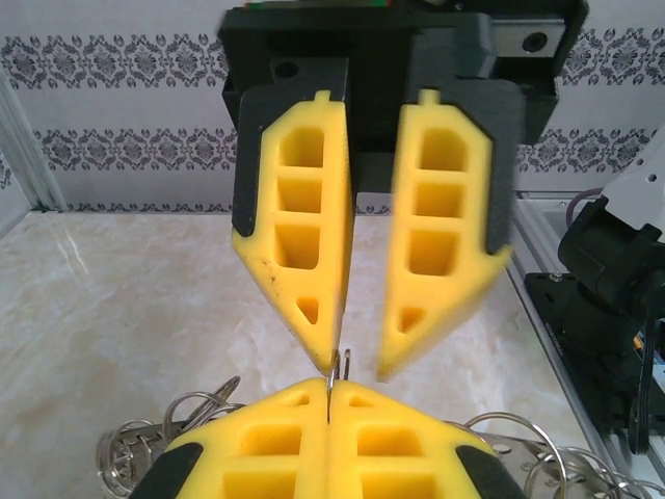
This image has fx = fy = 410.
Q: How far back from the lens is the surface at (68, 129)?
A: 64.4 cm
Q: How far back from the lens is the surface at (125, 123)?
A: 63.3 cm
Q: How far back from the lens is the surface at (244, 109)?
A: 10.1 cm
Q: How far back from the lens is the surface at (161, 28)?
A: 54.9 cm
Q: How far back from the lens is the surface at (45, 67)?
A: 58.8 cm
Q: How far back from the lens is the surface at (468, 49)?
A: 9.5 cm
